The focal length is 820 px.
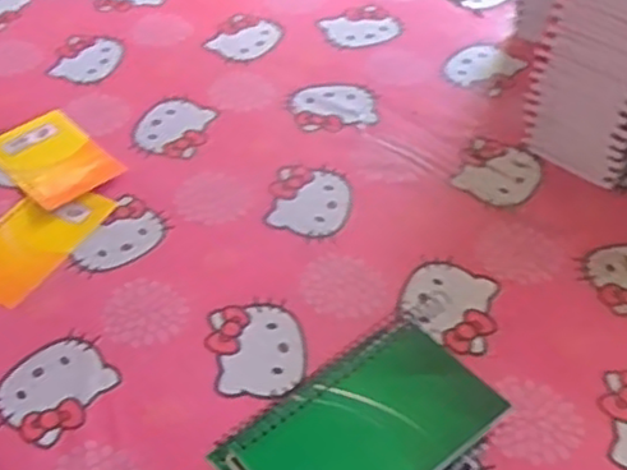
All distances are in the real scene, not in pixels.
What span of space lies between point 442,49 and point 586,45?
22.5 centimetres

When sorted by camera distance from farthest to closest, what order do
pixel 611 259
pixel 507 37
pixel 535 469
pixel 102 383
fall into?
pixel 507 37, pixel 611 259, pixel 102 383, pixel 535 469

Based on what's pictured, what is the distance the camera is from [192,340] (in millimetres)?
611

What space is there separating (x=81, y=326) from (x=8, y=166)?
0.733ft

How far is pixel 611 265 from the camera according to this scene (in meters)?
0.647

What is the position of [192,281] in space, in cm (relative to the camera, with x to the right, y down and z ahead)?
(-9.6, 3.7, 64.8)

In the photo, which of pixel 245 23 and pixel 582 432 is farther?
pixel 245 23

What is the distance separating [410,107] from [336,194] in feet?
0.462

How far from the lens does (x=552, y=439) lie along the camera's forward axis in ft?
1.787

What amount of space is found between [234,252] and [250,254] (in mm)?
14

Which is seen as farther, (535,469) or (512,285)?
(512,285)

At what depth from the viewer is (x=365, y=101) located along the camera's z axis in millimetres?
799

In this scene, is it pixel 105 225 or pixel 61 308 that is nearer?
pixel 61 308

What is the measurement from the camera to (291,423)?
0.443 meters

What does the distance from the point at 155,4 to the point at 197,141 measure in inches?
10.70

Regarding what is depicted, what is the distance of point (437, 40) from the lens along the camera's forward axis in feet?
2.844

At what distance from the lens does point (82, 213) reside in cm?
70.4

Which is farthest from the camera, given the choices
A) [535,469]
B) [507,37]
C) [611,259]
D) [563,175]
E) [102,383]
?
[507,37]

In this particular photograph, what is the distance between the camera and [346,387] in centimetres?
45.7

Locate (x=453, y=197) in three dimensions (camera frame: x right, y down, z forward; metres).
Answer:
(0.121, -0.032, 0.709)

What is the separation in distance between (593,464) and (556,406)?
0.045 meters

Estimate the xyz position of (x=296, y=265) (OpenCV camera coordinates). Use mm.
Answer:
(-13, 24, 655)

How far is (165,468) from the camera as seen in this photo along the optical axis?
537mm
